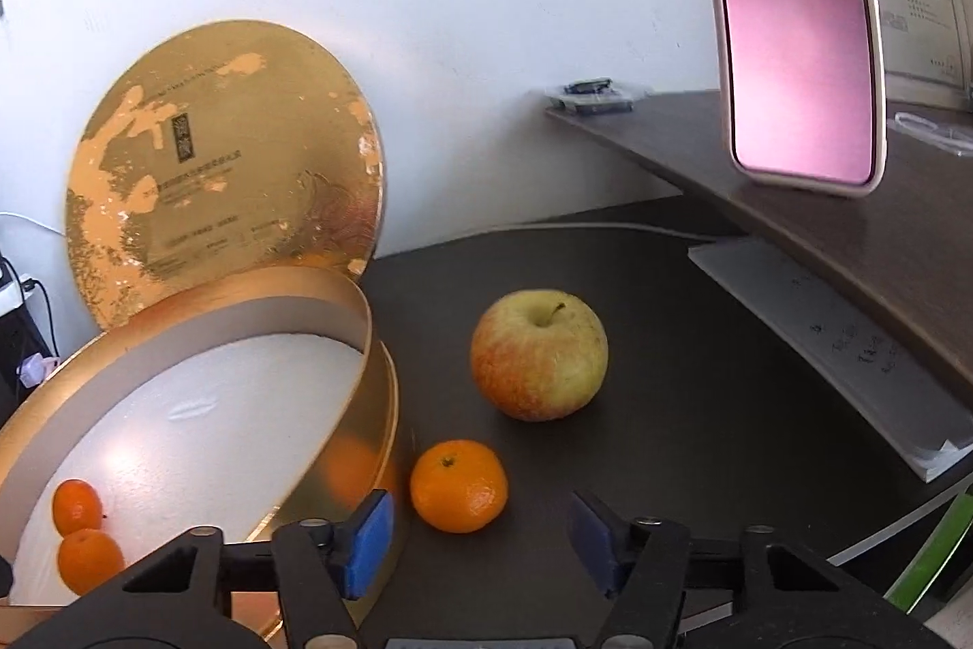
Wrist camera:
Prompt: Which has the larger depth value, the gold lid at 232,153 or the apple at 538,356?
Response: Looks like the gold lid.

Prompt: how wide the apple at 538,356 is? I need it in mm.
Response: Around 74 millimeters across.

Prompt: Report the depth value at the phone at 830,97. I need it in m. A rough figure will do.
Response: 0.16 meters or so.

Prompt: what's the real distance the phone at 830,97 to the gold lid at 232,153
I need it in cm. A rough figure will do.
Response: Best guess: 45 centimeters.

